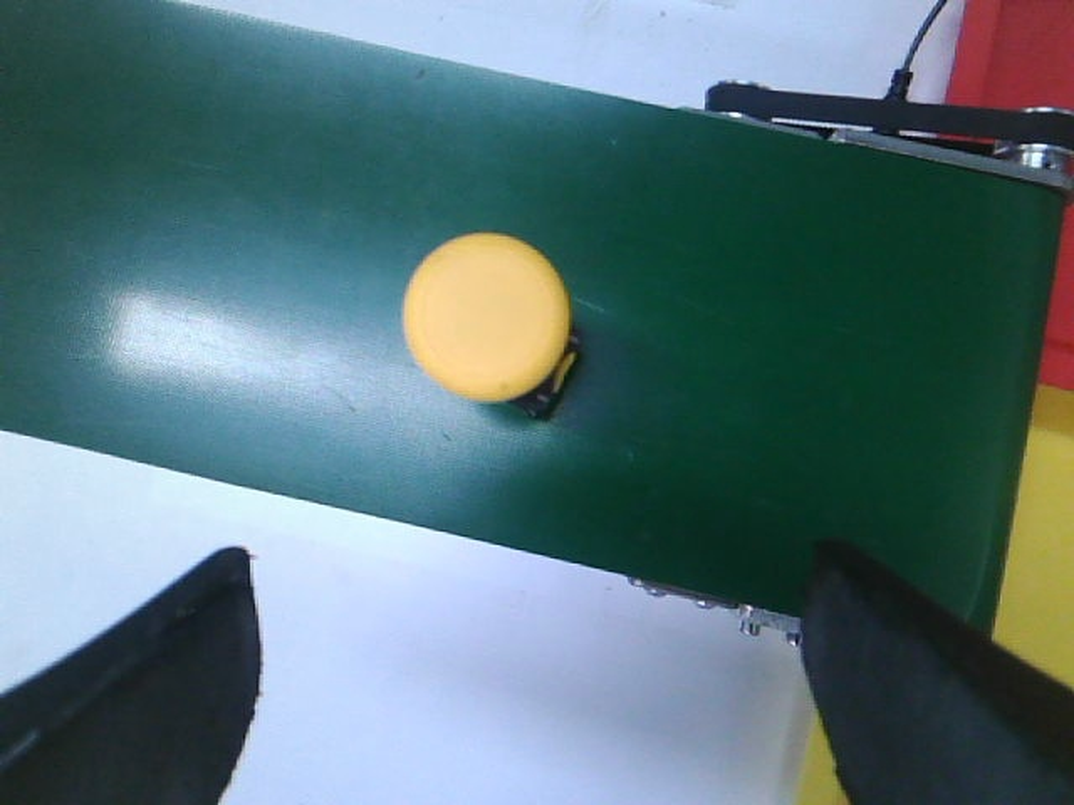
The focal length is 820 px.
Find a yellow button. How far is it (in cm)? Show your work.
Location: (487, 306)
Opposite edges: (412, 278), (562, 353)
Apparent size = sqrt((562 - 412)^2 + (353 - 278)^2) = 168 px
True size ≈ 3.7 cm
Distance = focal length * true size / apparent size = 820 * 3.7 / 168 = 18.1 cm
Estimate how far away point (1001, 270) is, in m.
0.259
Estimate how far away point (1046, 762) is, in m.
0.066
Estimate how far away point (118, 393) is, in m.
0.261
